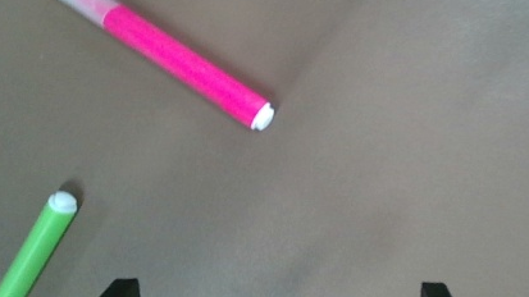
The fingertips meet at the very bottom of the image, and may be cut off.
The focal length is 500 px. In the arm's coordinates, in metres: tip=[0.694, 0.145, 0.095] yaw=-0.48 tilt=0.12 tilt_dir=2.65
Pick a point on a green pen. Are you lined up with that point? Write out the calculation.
Green pen: at (27, 274)
Where the gripper would land: (317, 209)
Error right in the image ≈ -0.163 m
Error up in the image ≈ -0.041 m
Image right, in the arm's axes = (cos(yaw), sin(yaw)) = (cos(-0.48), sin(-0.48)) = (0.887, -0.462)
Image up, in the arm's axes = (-sin(yaw), cos(yaw)) = (0.462, 0.887)
Move = error right × image right + error up × image up = -0.163 × (0.887, -0.462) + (-0.041) × (0.462, 0.887) = (-0.164, 0.039) m
New position = tip + move = (0.694, 0.145) + (-0.164, 0.039) = (0.530, 0.184) m
Distance to move = √((-0.164)² + 0.039²) = 0.169 m
Lined up (within 0.02 m)? 0.169 ≥ 0.02, so no
